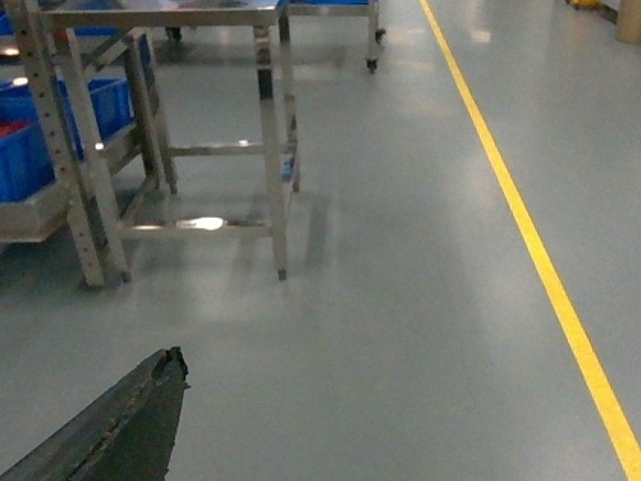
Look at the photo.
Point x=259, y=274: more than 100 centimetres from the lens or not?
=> Yep.
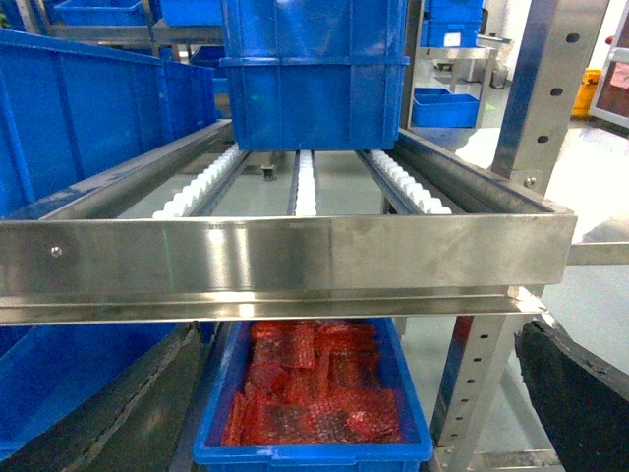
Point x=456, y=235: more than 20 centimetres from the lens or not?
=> Yep.
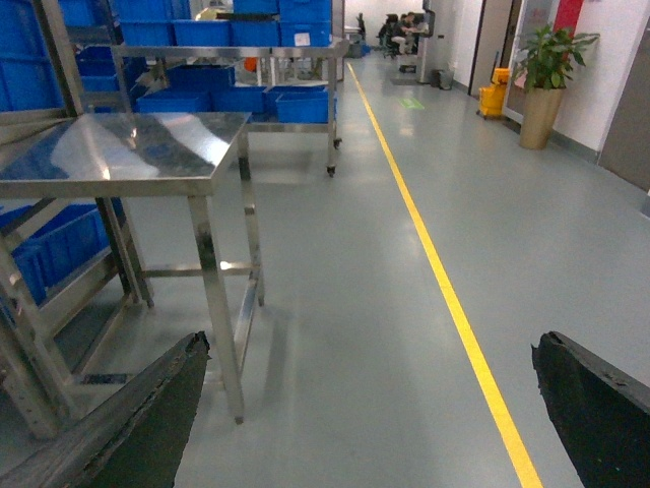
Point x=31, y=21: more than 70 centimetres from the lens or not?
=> Yep.
